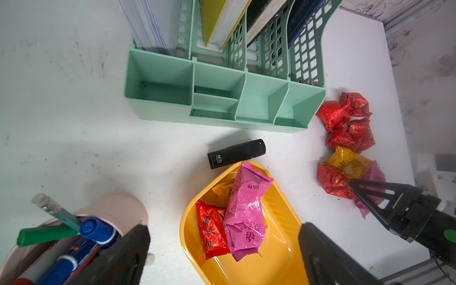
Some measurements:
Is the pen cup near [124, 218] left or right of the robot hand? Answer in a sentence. The side of the gripper that the pen cup near [124, 218] is on is the left.
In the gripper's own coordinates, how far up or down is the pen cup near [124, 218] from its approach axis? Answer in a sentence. For the arm to point straight at the pen cup near [124, 218], its up/down shift in gripper coordinates is 62 millimeters down.
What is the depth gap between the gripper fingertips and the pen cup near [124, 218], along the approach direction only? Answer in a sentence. The gripper's remaining advance to be level with the pen cup near [124, 218] is 58 millimeters.
